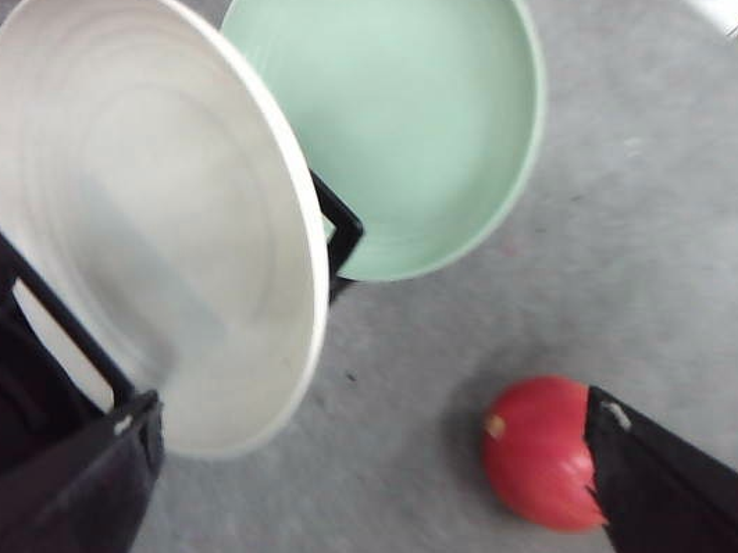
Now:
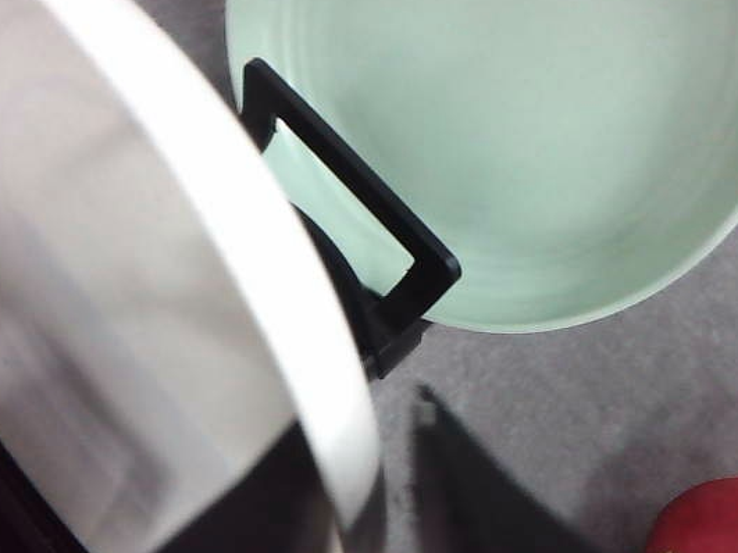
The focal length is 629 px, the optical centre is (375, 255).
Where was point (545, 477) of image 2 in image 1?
[422, 391]
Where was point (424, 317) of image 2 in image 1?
[342, 274]
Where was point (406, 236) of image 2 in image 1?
[331, 211]
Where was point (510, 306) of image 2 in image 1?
[397, 264]
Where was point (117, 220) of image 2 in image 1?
[176, 164]
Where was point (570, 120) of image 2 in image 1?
[430, 146]
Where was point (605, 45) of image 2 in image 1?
[447, 102]
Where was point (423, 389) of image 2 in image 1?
[339, 332]
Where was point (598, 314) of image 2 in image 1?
[448, 260]
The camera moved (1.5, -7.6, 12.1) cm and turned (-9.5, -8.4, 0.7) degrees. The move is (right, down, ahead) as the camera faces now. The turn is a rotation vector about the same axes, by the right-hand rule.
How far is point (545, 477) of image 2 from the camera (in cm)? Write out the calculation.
In image 1: (422, 391)
Lens distortion: small
Corrected for the turn = (422, 391) rotated by (9.5, 8.4, -0.7) degrees = (516, 285)
Disparity in y = 285 - 477 = -192 px
Pixels from centre = 285 - 255 = 30 px
Depth = (focal length * move down - pixels from centre * move ahead) / disparity = (629 * (-7.6) - 30 * 12.1) / (-192) = (-4780.4 - 363) / (-192) = -5143.4 / (-192) = 26.8 cm
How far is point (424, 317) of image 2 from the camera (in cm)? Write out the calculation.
In image 1: (342, 274)
Lens distortion: small
Corrected for the turn = (342, 274) rotated by (9.5, 8.4, -0.7) degrees = (434, 169)
Disparity in y = 169 - 317 = -148 px
Pixels from centre = 169 - 255 = -86 px
Depth = (focal length * move down - pixels from centre * move ahead) / disparity = (629 * (-7.6) - (-86) * 12.1) / (-148) = (-4780.4 - (-1040.6)) / (-148) = -3739.8 / (-148) = 25.3 cm
